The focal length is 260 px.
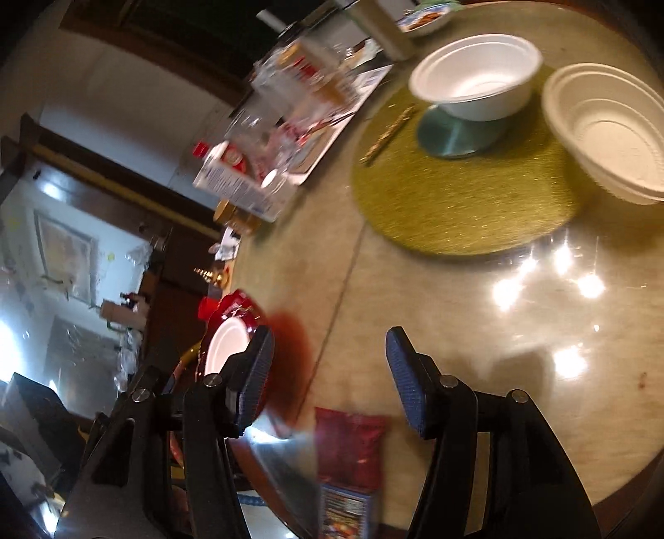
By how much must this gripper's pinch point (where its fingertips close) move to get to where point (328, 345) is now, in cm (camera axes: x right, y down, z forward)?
(-0.1, 4.9, 15.8)

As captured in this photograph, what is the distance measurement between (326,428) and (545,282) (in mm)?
238

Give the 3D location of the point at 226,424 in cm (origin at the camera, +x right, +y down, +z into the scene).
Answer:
(-3.3, 4.9, 6.6)

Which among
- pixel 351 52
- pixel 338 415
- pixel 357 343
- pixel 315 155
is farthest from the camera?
pixel 351 52

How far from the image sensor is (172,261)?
1.262m

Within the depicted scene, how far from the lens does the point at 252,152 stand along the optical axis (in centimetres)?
44.0

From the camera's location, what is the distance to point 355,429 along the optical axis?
0.200m

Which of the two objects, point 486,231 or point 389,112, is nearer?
point 486,231

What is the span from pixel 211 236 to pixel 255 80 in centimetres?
141.6

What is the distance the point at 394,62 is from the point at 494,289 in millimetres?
479

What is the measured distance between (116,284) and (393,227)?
4.740ft

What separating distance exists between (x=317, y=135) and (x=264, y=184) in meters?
0.136

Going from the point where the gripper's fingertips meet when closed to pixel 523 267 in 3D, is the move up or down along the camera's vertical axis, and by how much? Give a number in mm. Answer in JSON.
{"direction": "up", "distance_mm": 40}

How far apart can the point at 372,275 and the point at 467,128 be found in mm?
198

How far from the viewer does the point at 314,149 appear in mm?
406

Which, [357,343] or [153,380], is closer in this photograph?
[153,380]

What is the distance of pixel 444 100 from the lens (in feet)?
0.565

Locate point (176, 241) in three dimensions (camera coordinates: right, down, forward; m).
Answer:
(-0.915, -0.181, 1.342)

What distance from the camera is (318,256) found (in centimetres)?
35.6

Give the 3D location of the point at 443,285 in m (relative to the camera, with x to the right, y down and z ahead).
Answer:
(0.104, 0.013, 0.215)

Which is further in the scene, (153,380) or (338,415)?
(338,415)

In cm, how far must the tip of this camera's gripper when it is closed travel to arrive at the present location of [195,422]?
8.2

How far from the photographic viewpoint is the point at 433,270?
227 millimetres

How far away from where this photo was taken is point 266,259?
462 millimetres

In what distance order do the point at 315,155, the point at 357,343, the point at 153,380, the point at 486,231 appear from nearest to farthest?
the point at 153,380 → the point at 486,231 → the point at 357,343 → the point at 315,155

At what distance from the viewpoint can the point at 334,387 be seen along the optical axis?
25.9cm

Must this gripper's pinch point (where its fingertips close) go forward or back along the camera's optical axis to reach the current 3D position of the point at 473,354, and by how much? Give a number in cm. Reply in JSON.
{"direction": "forward", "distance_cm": 4.5}
